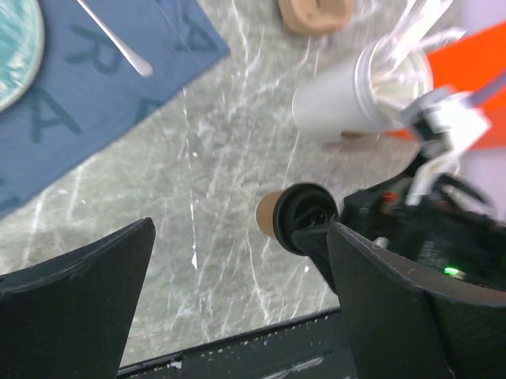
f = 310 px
Should the end effector go left or right so it's aligned with the spoon? Answer in a sentence.
=> Measured against the claw, the spoon lies left.
which way to nudge the arm for the plate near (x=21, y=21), left or right
Answer in a sentence.
=> Relative to my fingers, the plate is on my left.
How far to the left or right of where the gripper is pointing is the placemat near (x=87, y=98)? I need it in cm. Answer in a sentence.
=> Seen from the wrist camera, the placemat is offset from the fingertips by 18.4 centimeters to the left.
By how much should the gripper move forward to bring its tips level with the plate? I need it in cm. Answer in a sentence.
=> For the fingertips to be even with the plate, the arm must advance 24.5 centimeters.
Depth reading at the spoon? I need it in cm. Answer in a sentence.
=> Measured from the camera, the spoon is 37.5 centimeters away.
